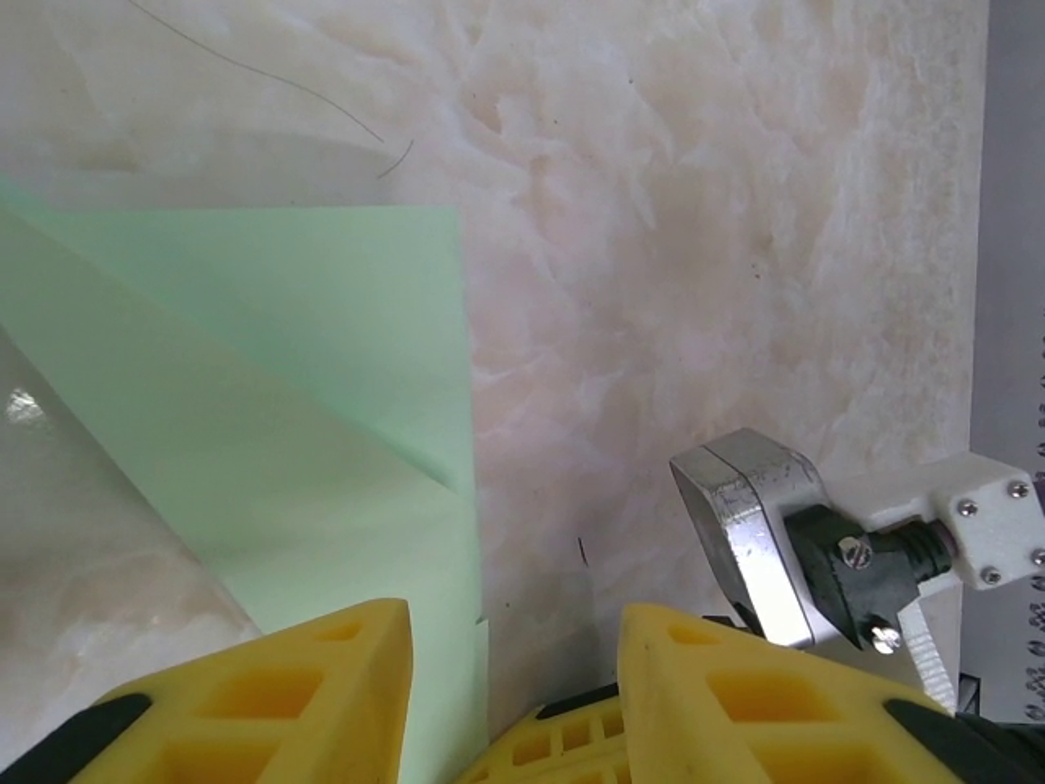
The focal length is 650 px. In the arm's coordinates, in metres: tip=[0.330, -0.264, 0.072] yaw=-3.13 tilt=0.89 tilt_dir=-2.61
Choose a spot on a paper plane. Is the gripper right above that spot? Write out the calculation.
Paper plane: at (294, 376)
Spot straight below the gripper: (320, 552)
Gap right in the image ~ -0.006 m
Gap up in the image ~ 0.036 m
Image right, in the arm's axes = (cos(yaw), sin(yaw)) = (cos(-3.13), sin(-3.13)) = (-1.000, -0.012)
Image up, in the arm's axes = (-sin(yaw), cos(yaw)) = (0.012, -1.000)
Move = gap right * image right + gap up * image up = -0.006 * (-1.000, -0.012) + 0.036 * (0.012, -1.000) = (0.006, -0.036) m
New position = tip + move = (0.330, -0.264) + (0.006, -0.036) = (0.336, -0.300) m
Distance to move = sqrt(0.006**2 + (-0.036)**2) = 0.036 m
Lined up (within 0.02 m)? 0.036 >= 0.02, so no
